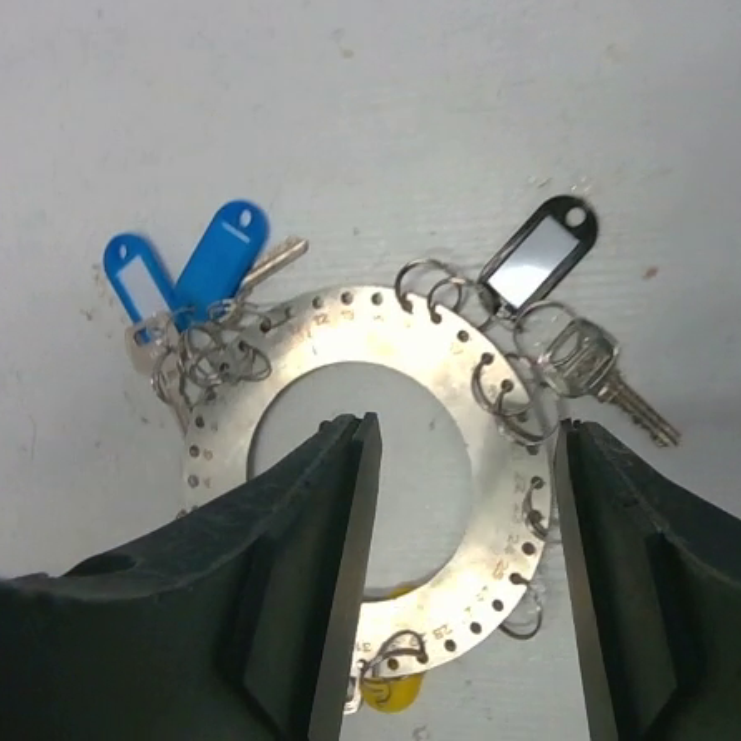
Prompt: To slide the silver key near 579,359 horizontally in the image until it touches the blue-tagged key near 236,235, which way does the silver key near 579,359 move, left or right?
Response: left

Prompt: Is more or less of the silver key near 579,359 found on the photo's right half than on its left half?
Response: more

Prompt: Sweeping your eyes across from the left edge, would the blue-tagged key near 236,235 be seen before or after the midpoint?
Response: before

